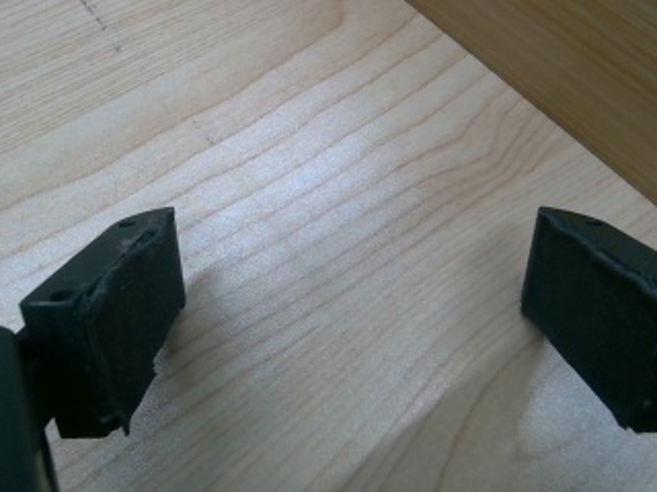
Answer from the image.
The z-distance from the camera to the surface at [446, 337] is 97 millimeters.
The distance between the lens and the surface at [118, 394] is 68 millimeters.
The distance separating the surface at [179, 351] and the surface at [551, 472] is roughly 79 millimeters.
